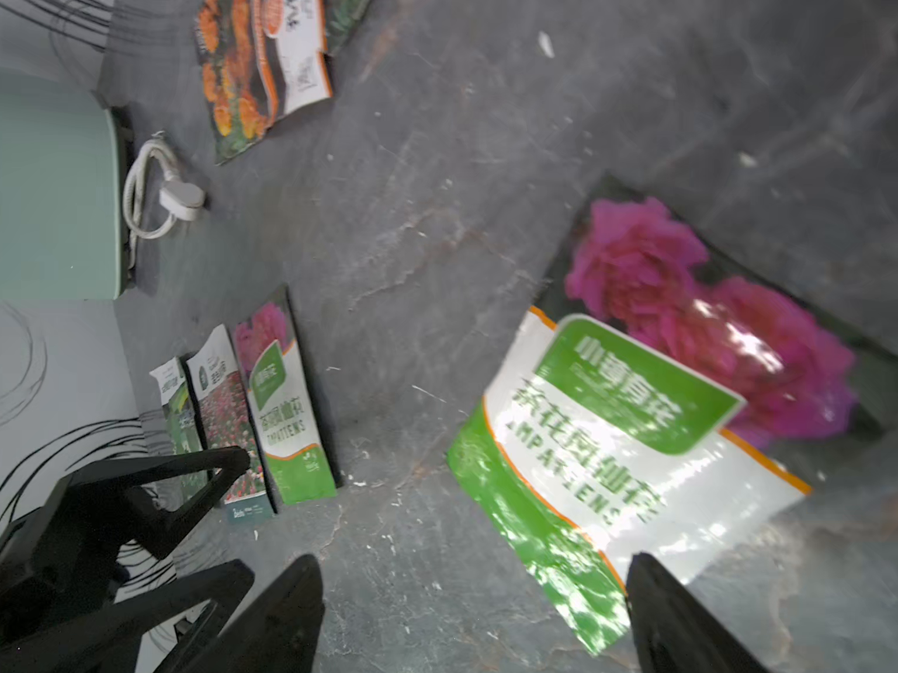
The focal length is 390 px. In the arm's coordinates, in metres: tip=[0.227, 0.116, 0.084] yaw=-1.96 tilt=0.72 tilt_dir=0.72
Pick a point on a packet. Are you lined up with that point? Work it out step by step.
Packet: at (626, 424)
Where the gripper would land if it went straight down: (599, 462)
Offset right in the picture: about 0.009 m
Offset up in the picture: about 0.017 m
Picture right, in the arm's axes = (cos(yaw), sin(yaw)) = (cos(-1.96), sin(-1.96)) = (-0.379, -0.925)
Picture up, in the arm's axes = (-sin(yaw), cos(yaw)) = (0.925, -0.379)
Move = offset right * picture right + offset up * picture up = 0.009 * (-0.379, -0.925) + 0.017 * (0.925, -0.379) = (0.012, -0.015) m
Goal = tip + move = (0.227, 0.116) + (0.012, -0.015) = (0.239, 0.101) m
Length of the move = sqrt(0.012^2 + (-0.015)^2) = 0.019 m
Lined up (within 0.02 m)? 0.019 < 0.02, so yes
